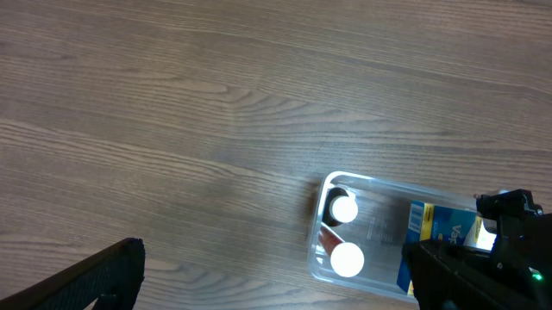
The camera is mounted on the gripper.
[request] How far apart are the spot at (402, 255) and the spot at (322, 16) in real space, point to point (mm)?
[reply] The distance separating the spot at (402, 255) and the spot at (322, 16) is roughly 396 mm.
[request] I need the actual distance from the spot at (243, 159) to the spot at (473, 169), not the on-screen one. Use mm.
[reply] The segment joining the spot at (243, 159) and the spot at (473, 169) has a length of 367 mm.
[request] Say how far the spot at (166, 52) is from the spot at (102, 146). Use mm.
[reply] Measured point to point, the spot at (166, 52) and the spot at (102, 146) are 179 mm apart.
[request] is the camera less than 600 mm away from the spot at (78, 62)
[reply] Yes.
[request] Give the depth of the spot at (402, 255) relative to the camera. Use mm.
[reply] Measured from the camera, the spot at (402, 255) is 396 mm away.
[request] How far back from the lens is the spot at (322, 16) (mm)?
[reply] The spot at (322, 16) has a depth from the camera of 468 mm.
[request] How far is the spot at (102, 146) from me, looking through this camera (mm)?
[reply] The distance from the camera to the spot at (102, 146) is 429 mm.
[request] Estimate how far from the lens the spot at (166, 52) is. Use mm.
[reply] Along the camera's viewing axis, the spot at (166, 52) is 451 mm out.
